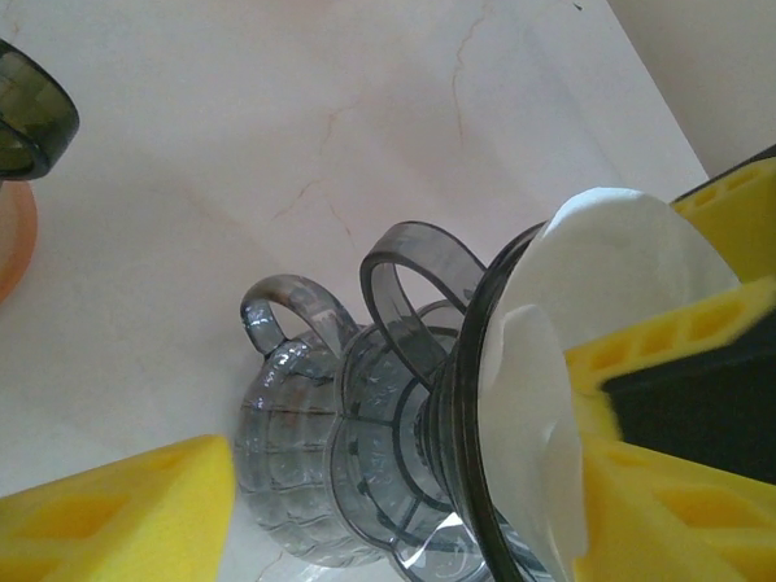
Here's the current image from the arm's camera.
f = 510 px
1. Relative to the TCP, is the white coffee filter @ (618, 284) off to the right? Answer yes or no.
yes
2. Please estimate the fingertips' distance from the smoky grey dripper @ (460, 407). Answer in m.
0.018 m
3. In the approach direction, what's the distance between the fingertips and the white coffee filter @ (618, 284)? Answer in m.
0.038 m
